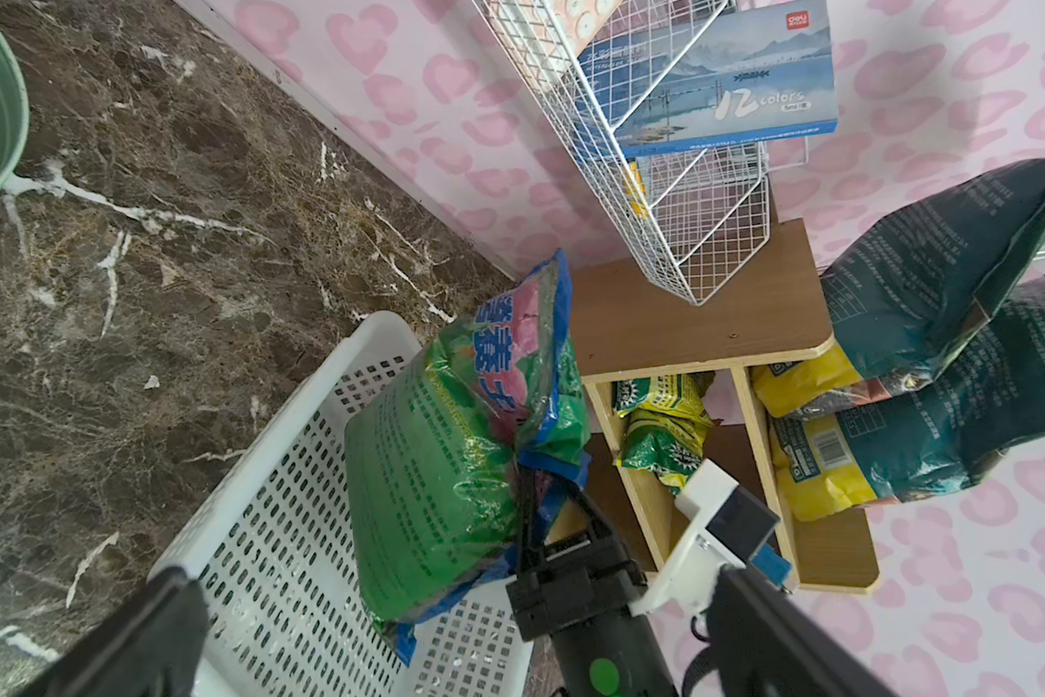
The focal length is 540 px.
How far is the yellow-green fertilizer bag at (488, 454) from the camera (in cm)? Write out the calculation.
Real size ≈ 13.2 cm
Edges: (403, 370), (553, 518)
Size in the image = sqrt((553 - 403)^2 + (518 - 370)^2) = 211 px
Distance = focal length * real size / size in the image = 540 * 13.2 / 211 = 33.8 cm
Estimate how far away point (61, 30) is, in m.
0.365
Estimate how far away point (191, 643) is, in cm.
9.1
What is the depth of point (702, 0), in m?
0.416
